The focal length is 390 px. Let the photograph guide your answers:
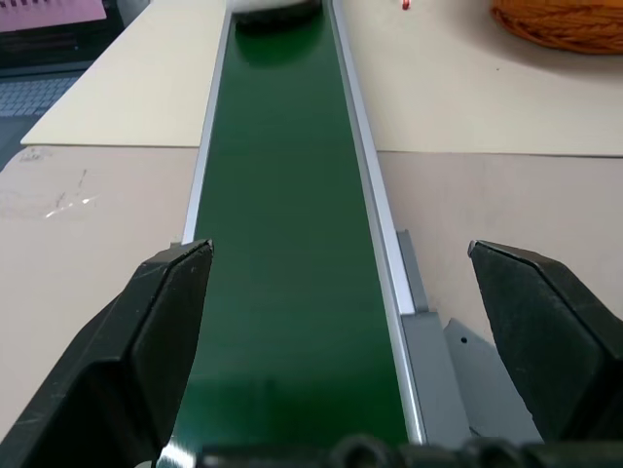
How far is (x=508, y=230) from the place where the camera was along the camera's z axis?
224 mm

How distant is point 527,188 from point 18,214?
1.202 feet

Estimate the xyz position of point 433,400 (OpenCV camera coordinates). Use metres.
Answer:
(0.036, 0.048, 0.111)

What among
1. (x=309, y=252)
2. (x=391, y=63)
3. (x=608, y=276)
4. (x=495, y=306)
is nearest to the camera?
(x=495, y=306)

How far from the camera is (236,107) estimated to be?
0.746 ft

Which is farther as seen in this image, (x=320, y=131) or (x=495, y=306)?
(x=320, y=131)

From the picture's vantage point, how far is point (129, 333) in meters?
0.061

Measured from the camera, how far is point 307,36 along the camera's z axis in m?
0.273

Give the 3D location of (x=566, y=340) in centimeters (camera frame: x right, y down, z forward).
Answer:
(4.5, 1.9, 6.6)

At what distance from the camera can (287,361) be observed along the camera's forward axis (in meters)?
0.126

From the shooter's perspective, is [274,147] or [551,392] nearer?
[551,392]

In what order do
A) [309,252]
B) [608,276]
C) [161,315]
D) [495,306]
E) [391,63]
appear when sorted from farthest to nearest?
[391,63] → [608,276] → [309,252] → [495,306] → [161,315]

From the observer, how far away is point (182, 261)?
82 mm

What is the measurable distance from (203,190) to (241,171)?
2.1 cm

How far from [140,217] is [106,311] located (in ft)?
0.742

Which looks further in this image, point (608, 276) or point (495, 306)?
point (608, 276)

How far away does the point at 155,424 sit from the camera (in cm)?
6.6

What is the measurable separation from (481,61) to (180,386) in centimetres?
36.5

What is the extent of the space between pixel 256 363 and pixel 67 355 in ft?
0.240

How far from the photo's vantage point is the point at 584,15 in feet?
0.925

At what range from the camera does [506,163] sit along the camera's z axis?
258 millimetres

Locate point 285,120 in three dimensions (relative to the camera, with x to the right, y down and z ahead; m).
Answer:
(-0.014, -0.063, 0.213)
